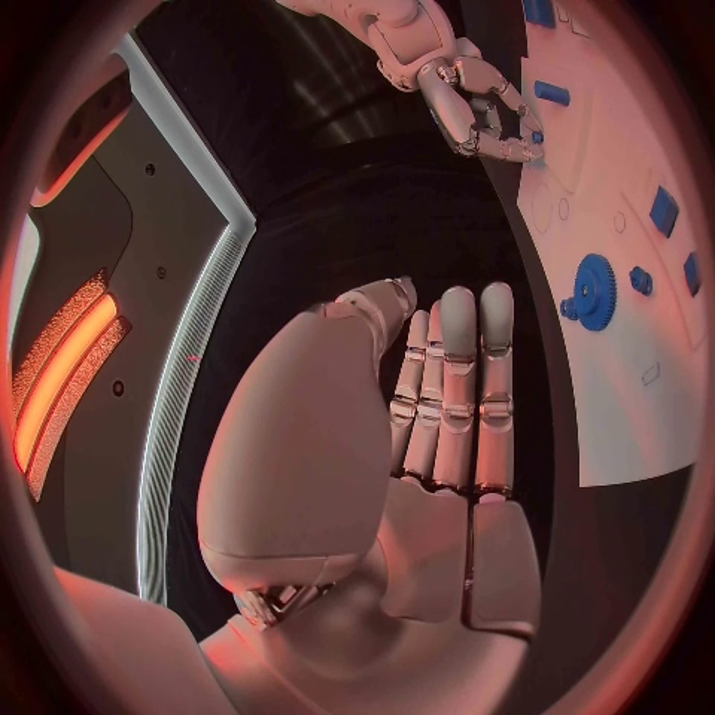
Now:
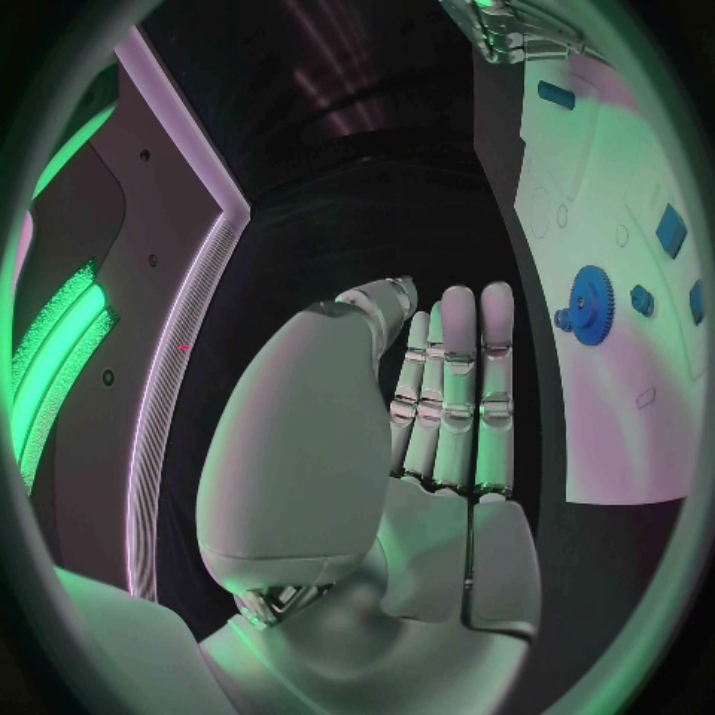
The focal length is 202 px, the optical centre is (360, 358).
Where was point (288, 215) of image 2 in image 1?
[293, 224]
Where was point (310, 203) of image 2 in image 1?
[315, 212]
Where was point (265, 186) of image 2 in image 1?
[270, 197]
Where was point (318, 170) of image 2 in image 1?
[321, 179]
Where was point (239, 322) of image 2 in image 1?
[247, 331]
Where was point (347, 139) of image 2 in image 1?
[349, 147]
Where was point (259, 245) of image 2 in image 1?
[266, 255]
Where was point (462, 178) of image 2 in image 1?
[464, 179]
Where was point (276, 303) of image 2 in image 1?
[284, 311]
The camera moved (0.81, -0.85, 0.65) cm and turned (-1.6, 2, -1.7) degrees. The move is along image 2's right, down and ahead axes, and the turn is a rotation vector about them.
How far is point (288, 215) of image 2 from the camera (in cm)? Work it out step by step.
In image 1: (293, 224)
Lens distortion: too large to triangulate
Depth by eye ≈ 118.8 cm
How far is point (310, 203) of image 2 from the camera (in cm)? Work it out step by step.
In image 1: (315, 212)
Lens distortion: too large to triangulate
Depth by eye ≈ 113.6 cm
